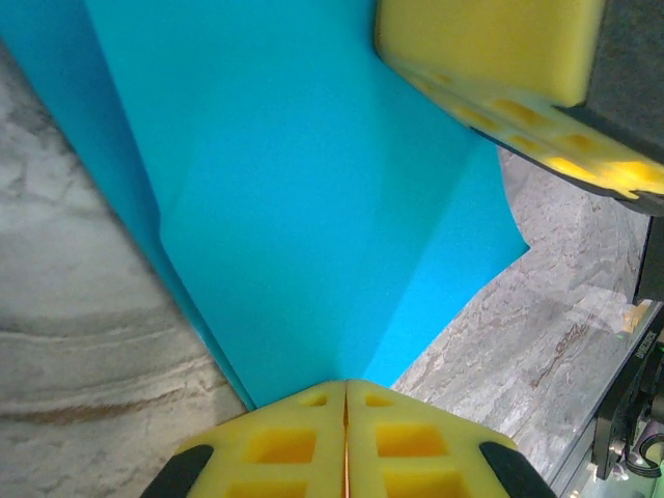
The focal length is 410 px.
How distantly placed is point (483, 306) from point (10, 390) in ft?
0.405

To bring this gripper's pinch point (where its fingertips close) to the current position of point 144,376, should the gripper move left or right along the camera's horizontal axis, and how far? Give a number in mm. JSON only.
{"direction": "left", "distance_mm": 31}

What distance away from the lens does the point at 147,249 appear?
0.060m

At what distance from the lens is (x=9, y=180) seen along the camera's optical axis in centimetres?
4.8

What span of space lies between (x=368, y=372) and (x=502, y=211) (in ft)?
0.220

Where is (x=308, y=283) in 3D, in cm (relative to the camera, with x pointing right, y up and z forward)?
(-0.6, -0.7, 8.1)

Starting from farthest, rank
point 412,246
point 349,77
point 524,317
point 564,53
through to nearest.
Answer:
point 524,317 > point 412,246 > point 349,77 > point 564,53

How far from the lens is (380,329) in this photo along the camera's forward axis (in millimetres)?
100

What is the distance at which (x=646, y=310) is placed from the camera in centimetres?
33.8

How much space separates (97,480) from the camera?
61 millimetres

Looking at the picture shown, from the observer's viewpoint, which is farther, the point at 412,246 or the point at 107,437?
the point at 412,246

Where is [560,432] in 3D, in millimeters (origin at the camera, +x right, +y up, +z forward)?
(128, -105, 231)

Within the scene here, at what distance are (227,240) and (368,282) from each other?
0.037 metres

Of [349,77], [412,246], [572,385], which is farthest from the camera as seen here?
[572,385]

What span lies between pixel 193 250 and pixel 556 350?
19.1 cm

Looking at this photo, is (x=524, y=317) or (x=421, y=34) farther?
(x=524, y=317)

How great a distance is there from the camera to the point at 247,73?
0.064m

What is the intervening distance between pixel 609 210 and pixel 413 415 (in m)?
0.197

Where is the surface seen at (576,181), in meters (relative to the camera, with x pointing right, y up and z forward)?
(0.058, 0.017, 0.098)

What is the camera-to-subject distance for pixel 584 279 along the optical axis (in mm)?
205

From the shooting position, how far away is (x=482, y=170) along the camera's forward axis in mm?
116

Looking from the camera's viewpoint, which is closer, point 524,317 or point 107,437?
point 107,437

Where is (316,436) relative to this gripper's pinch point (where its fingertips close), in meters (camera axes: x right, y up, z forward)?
(-0.005, 0.004, -0.026)

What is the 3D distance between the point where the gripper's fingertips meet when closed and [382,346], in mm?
17

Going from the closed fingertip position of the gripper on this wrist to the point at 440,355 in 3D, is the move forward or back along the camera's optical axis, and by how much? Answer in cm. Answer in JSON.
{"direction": "forward", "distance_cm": 3.0}

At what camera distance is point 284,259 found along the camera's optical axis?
76mm
